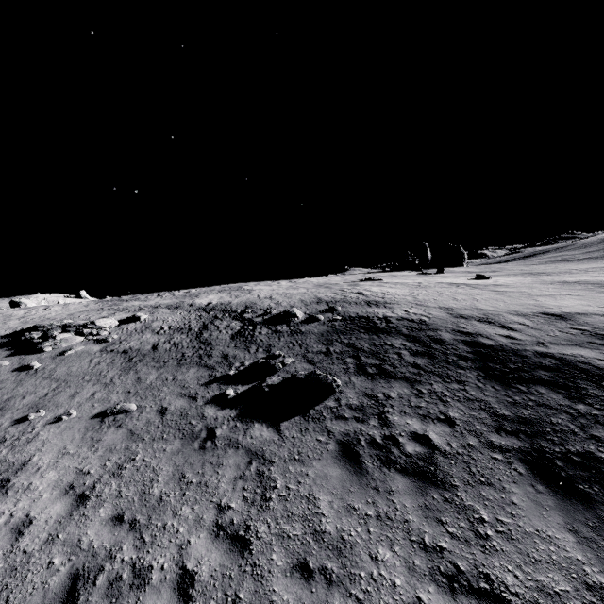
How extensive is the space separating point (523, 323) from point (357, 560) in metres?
13.7

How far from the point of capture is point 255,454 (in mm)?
7938

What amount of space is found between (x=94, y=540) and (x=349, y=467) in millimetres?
5421

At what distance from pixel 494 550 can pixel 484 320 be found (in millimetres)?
12290

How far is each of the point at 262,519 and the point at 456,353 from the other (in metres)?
9.48

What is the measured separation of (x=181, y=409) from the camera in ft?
33.8

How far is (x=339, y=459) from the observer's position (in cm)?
742

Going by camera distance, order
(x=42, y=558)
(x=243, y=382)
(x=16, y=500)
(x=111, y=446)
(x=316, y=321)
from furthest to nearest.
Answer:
(x=316, y=321) → (x=243, y=382) → (x=111, y=446) → (x=16, y=500) → (x=42, y=558)

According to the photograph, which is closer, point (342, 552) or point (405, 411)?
point (342, 552)

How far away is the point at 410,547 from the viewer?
5215mm

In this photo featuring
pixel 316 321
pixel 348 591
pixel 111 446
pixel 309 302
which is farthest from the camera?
pixel 309 302

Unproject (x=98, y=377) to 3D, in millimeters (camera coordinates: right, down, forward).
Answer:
(-8681, 3203, 12891)

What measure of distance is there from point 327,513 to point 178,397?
7075 mm

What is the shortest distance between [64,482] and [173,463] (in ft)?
8.46

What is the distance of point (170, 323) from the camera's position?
63.9ft

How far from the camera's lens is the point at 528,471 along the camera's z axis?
21.0 feet

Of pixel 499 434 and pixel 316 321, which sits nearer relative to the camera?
pixel 499 434

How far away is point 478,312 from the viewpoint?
1652cm

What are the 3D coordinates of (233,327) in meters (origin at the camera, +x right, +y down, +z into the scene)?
(-4.10, 1.50, 18.08)

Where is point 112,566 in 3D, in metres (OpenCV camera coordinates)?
(-3.43, 4.80, 5.47)

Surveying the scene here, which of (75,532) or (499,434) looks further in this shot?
(499,434)

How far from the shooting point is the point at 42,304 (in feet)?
117

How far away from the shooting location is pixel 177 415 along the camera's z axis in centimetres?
995
